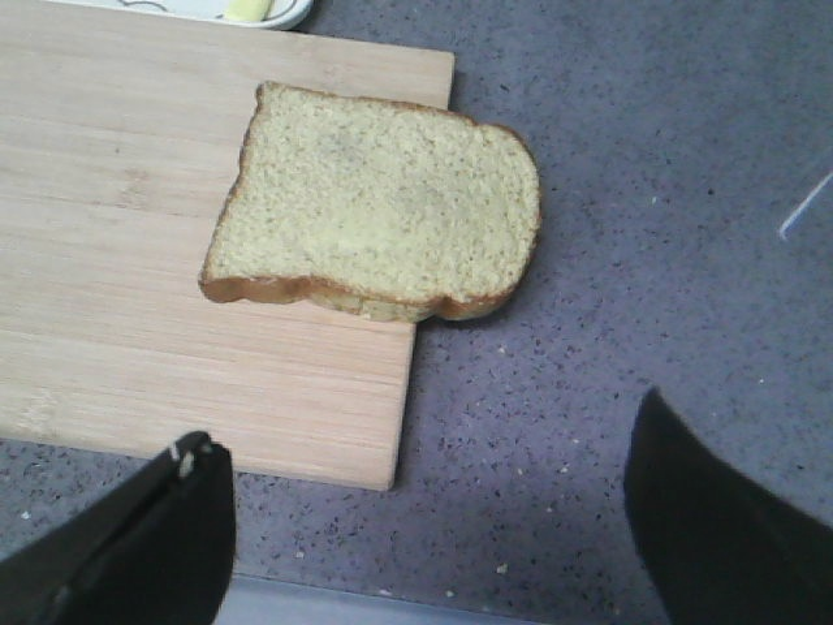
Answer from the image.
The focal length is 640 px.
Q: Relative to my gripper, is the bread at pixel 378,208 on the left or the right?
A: I'd say left.
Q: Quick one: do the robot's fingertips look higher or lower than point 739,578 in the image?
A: The robot's fingertips are higher in the image.
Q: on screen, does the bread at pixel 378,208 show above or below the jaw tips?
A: The bread at pixel 378,208 appears above the jaw tips in the picture.
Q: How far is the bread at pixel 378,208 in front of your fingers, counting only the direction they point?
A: Looks like 7 in.
